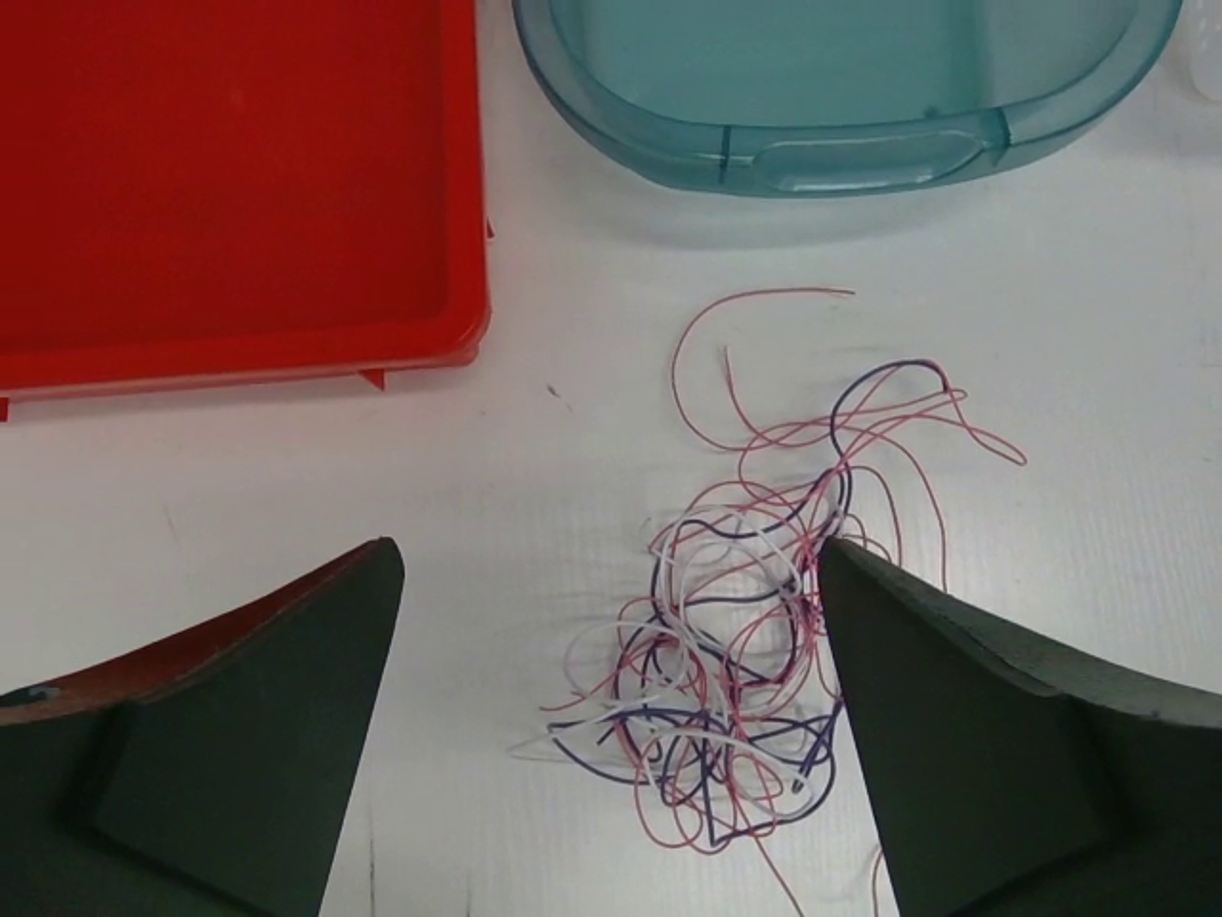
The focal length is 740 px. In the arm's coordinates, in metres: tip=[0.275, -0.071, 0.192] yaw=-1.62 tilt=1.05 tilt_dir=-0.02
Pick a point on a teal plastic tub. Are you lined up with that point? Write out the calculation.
Teal plastic tub: pixel (732, 96)
Spot straight below the gripper: (607, 582)
Gap right in the image ≈ 0.064 m
Gap up in the image ≈ 0.232 m
Image right, in the arm's axes = (cos(yaw), sin(yaw)) = (cos(-1.62), sin(-1.62)) = (-0.049, -0.999)
Image up, in the arm's axes = (-sin(yaw), cos(yaw)) = (0.999, -0.049)
Move = gap right * image right + gap up * image up = 0.064 * (-0.049, -0.999) + 0.232 * (0.999, -0.049) = (0.229, -0.075) m
Goal = tip + move = (0.275, -0.071) + (0.229, -0.075) = (0.504, -0.146) m
Length of the move = sqrt(0.229^2 + (-0.075)^2) = 0.241 m
Lined up (within 0.02 m)? 0.241 >= 0.02, so no
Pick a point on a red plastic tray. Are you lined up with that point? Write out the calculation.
Red plastic tray: pixel (243, 180)
Spot straight below the gripper: (607, 582)
Gap right in the image ≈ -0.177 m
Gap up in the image ≈ 0.196 m
Image right, in the arm's axes = (cos(yaw), sin(yaw)) = (cos(-1.62), sin(-1.62)) = (-0.049, -0.999)
Image up, in the arm's axes = (-sin(yaw), cos(yaw)) = (0.999, -0.049)
Move = gap right * image right + gap up * image up = -0.177 * (-0.049, -0.999) + 0.196 * (0.999, -0.049) = (0.204, 0.167) m
Goal = tip + move = (0.275, -0.071) + (0.204, 0.167) = (0.479, 0.096) m
Length of the move = sqrt(0.204^2 + 0.167^2) = 0.264 m
Lined up (within 0.02 m)? 0.264 >= 0.02, so no
